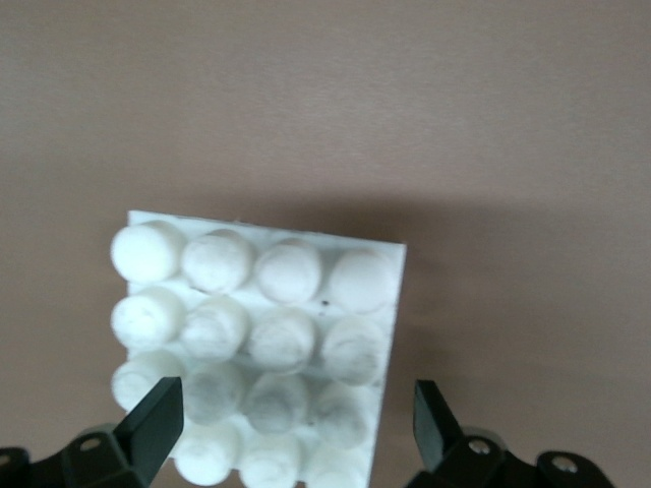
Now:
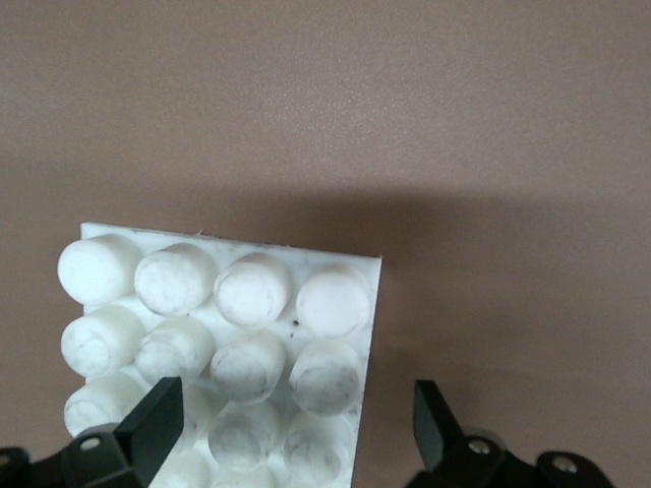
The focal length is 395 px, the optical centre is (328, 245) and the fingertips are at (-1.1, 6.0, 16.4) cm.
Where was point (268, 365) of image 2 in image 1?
[302, 339]
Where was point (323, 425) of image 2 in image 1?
[353, 394]
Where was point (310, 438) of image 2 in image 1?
[340, 406]
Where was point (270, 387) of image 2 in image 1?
[303, 359]
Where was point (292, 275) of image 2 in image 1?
[326, 257]
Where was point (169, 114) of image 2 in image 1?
[212, 111]
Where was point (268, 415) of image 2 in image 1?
[299, 386]
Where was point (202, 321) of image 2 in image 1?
[241, 301]
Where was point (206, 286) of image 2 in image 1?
[248, 267]
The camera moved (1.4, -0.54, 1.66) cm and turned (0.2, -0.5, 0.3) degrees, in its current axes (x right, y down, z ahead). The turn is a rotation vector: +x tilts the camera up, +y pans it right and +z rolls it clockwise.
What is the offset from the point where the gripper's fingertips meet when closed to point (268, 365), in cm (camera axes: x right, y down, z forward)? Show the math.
Same point in image 1: (302, 339)
Lens distortion: small
Corrected for the turn = (302, 339) rotated by (-0.2, 0.5, -0.3) degrees = (306, 341)
Shift in x = 306 − 268 = 38 px
Pixels from centre = 306 − 328 = -22 px
Depth = (focal length × move right − pixels from centre × move ahead) ÷ shift = (395 × 1.4 − (-22) × 1.66) ÷ 38 = (553 − (-36.52)) ÷ 38 = 589.52 ÷ 38 = 15.5 cm
Right of the camera = (x − centre x) × depth ÷ focal length = (268 − 328) × 15.5 ÷ 395 = -2.4 cm
Down from the camera = (y − centre y) × depth ÷ focal length = (365 − 245) × 15.5 ÷ 395 = 4.7 cm
From the fingertips = (right, down, depth) − fingertips = (-2.4, 4.7, 15.5) − (-1.1, 6.0, 16.4) = (-1.3, -1.3, -0.9) cm
Between the fingers? maybe
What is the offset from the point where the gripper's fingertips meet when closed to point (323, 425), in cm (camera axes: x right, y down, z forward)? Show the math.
Same point in image 1: (353, 394)
Lens distortion: small
Corrected for the turn = (353, 394) rotated by (-0.2, 0.5, -0.3) degrees = (357, 396)
Shift in x = 357 − 323 = 34 px
Pixels from centre = 357 − 328 = 29 px
Depth = (focal length × move right − pixels from centre × move ahead) ÷ shift = (395 × 1.4 − 29 × 1.66) ÷ 34 = (553 − 48.14) ÷ 34 = 504.86 ÷ 34 = 14.8 cm
Right of the camera = (x − centre x) × depth ÷ focal length = (323 − 328) × 14.8 ÷ 395 = -0.2 cm
Down from the camera = (y − centre y) × depth ÷ focal length = (425 − 245) × 14.8 ÷ 395 = 6.7 cm
From the fingertips = (right, down, depth) − fingertips = (-0.2, 6.7, 14.8) − (-1.1, 6.0, 16.4) = (0.9, 0.7, -1.6) cm
Between the fingers? yes
